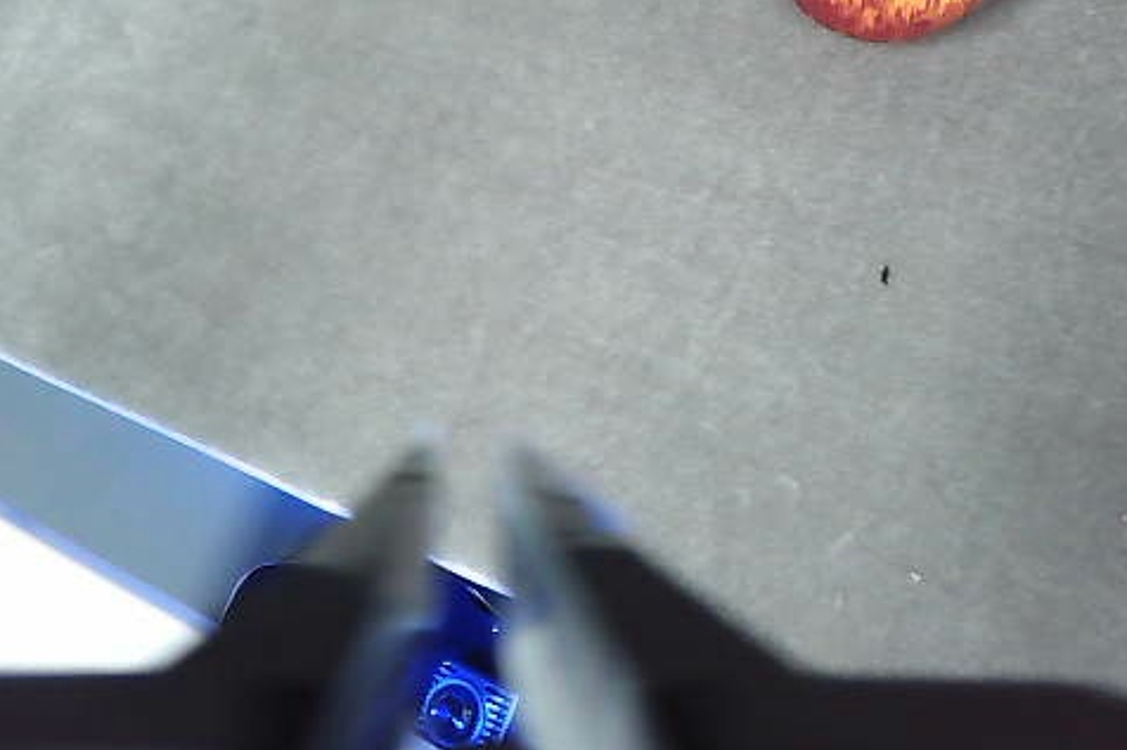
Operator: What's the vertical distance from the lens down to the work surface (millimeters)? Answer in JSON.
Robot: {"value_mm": 329}
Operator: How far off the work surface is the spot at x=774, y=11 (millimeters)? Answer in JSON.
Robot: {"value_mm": 0}
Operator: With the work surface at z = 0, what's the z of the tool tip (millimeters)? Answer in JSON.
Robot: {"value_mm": 200}
